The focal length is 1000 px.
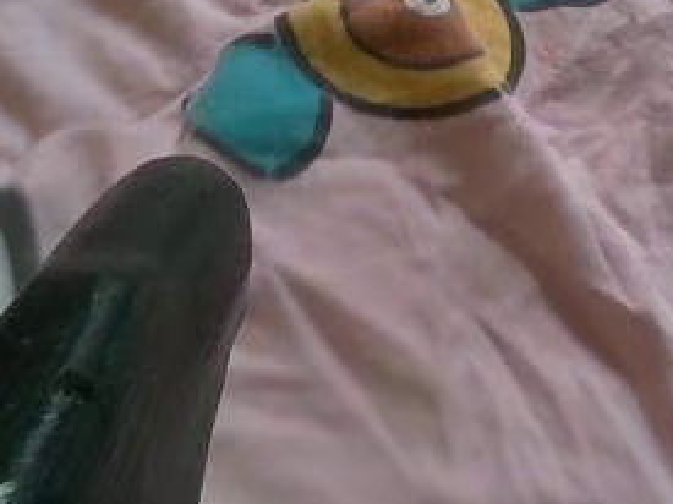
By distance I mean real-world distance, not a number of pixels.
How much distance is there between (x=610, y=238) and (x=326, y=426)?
8.4 centimetres

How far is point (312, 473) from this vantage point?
0.694 feet

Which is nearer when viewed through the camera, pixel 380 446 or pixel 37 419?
pixel 37 419

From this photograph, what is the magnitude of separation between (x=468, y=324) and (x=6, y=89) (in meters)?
0.123

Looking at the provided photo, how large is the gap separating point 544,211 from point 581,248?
13 mm

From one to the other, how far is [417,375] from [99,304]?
0.519 feet

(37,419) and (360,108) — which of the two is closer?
(37,419)

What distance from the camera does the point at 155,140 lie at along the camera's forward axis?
0.237 metres

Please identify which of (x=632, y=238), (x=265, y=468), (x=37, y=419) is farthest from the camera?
(x=632, y=238)

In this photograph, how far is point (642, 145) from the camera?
252 mm

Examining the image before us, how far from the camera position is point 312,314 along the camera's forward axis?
225 mm

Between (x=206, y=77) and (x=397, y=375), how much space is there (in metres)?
0.086

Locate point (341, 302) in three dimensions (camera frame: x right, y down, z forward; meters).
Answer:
(0.002, 0.011, 0.228)

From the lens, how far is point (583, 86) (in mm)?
257

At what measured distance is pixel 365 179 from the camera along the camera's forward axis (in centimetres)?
24.0

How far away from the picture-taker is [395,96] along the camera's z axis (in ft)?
0.805

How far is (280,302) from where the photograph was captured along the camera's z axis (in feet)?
0.739

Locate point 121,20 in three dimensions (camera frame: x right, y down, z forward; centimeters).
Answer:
(-5.4, -5.9, 25.4)

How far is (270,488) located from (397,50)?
110mm

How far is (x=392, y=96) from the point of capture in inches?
9.66

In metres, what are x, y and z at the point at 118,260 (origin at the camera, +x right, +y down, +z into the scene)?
(-0.016, 0.000, 0.079)

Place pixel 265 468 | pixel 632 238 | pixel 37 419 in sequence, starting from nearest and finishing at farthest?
pixel 37 419, pixel 265 468, pixel 632 238
